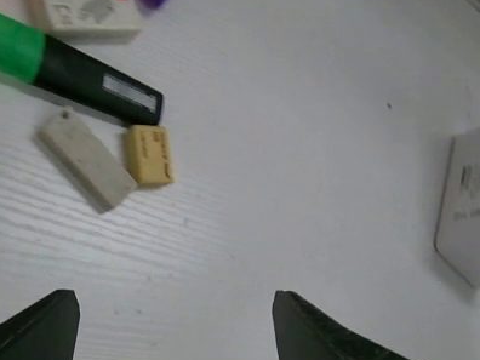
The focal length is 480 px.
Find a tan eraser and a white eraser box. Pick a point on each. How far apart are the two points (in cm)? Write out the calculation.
Tan eraser: at (149, 154), depth ≈ 26.0 cm
White eraser box: at (83, 5), depth ≈ 24.4 cm
Difference in the image plane ≈ 8.2 cm
Depth difference = 26.0 − 24.4 = 1.6 cm
Straight-line distance = √(difference in the image plane² + depth difference²) = √(8.2² + 1.6²) = 8.4 cm
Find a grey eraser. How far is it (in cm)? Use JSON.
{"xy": [83, 159], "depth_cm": 24.0}
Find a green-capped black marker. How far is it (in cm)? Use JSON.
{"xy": [62, 66], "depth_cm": 23.4}
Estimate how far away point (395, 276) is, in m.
0.401
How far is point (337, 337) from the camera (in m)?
0.101
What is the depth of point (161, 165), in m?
0.264
